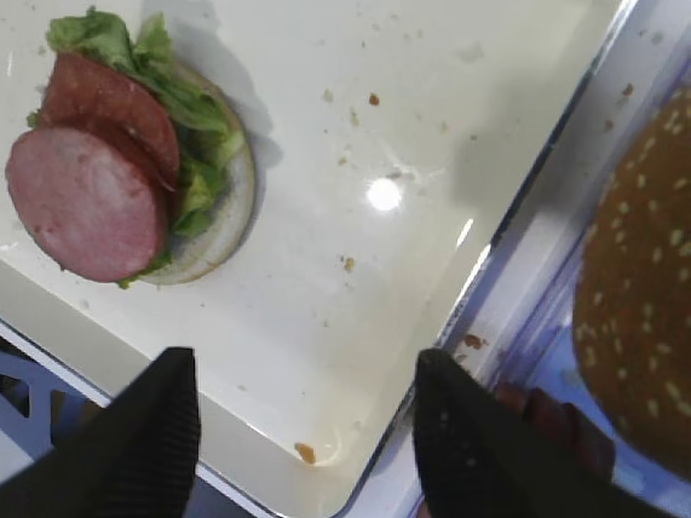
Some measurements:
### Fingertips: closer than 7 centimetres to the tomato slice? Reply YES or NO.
NO.

